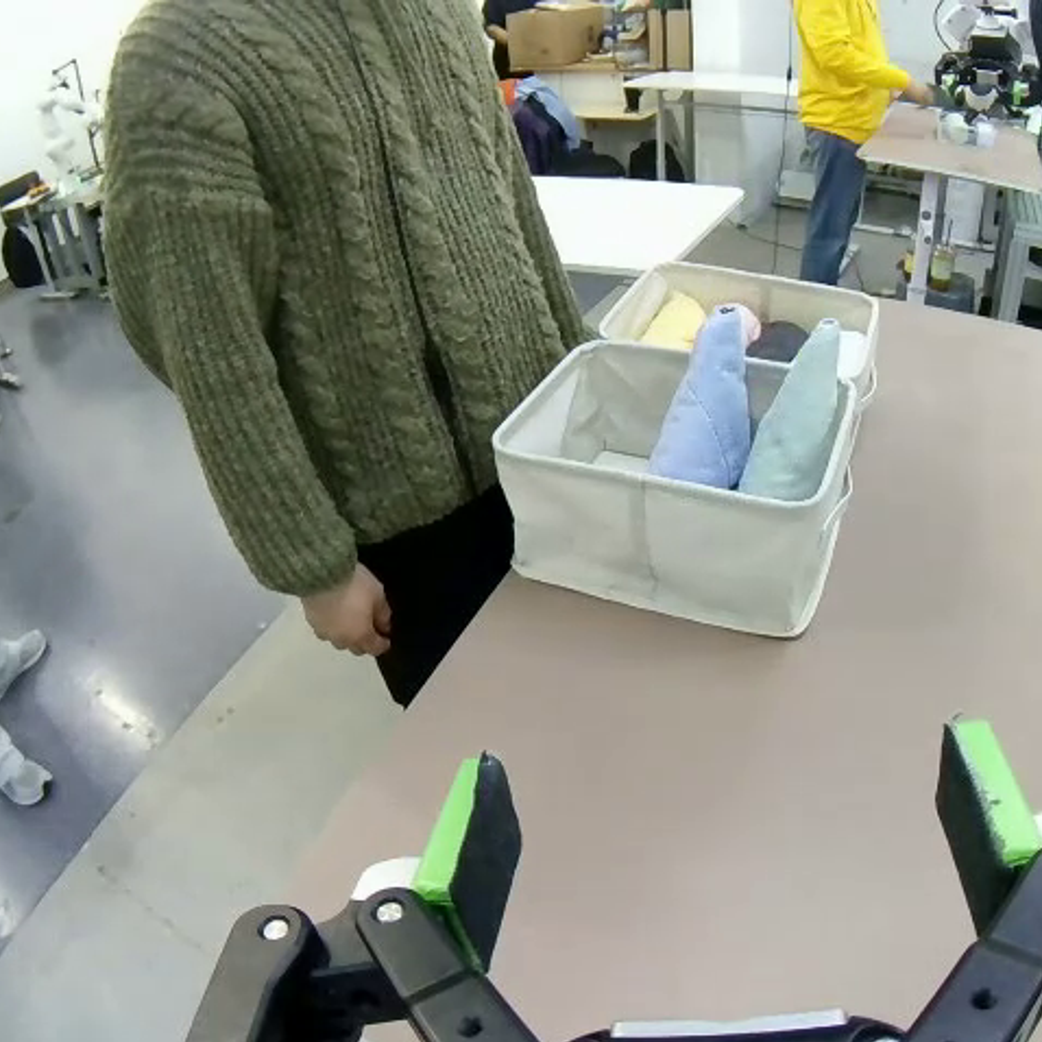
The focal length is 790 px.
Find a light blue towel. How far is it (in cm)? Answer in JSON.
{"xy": [705, 437], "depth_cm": 66.4}
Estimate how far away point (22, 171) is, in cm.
386.0
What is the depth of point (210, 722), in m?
1.634
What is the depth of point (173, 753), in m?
1.560
